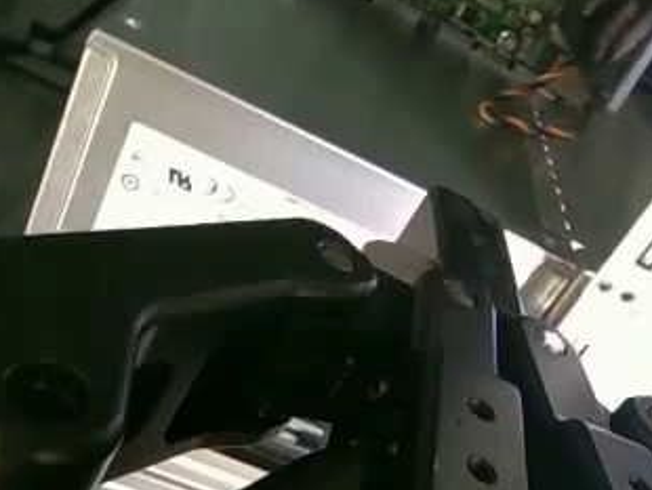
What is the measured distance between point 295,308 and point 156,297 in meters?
0.018

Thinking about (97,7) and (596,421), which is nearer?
(596,421)

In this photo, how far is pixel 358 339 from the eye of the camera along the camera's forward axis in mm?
109

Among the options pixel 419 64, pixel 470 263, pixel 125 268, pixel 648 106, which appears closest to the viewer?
pixel 125 268

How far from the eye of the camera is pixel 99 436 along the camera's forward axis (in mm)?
71

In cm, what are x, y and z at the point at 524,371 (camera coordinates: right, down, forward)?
(2.7, 1.7, 11.1)

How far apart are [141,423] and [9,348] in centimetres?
2.3

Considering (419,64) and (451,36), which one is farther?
(451,36)

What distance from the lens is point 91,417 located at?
72mm

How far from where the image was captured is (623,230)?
0.204 meters

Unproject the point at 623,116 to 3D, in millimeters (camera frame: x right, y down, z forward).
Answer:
(92, -40, 248)

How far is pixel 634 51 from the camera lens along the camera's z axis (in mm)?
199

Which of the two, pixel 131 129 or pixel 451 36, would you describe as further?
pixel 451 36

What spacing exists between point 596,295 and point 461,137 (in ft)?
0.245

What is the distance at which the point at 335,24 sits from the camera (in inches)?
11.58

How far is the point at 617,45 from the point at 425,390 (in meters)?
0.156

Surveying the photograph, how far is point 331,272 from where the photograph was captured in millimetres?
108

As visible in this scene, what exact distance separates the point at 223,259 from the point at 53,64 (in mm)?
303

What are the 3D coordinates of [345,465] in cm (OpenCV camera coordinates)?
(0.2, 2.3, 8.6)

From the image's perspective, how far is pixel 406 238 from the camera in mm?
152

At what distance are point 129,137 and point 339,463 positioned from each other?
5.98 inches

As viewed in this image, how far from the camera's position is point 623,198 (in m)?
0.215

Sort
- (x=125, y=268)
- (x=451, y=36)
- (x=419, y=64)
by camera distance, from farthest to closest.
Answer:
(x=451, y=36) → (x=419, y=64) → (x=125, y=268)
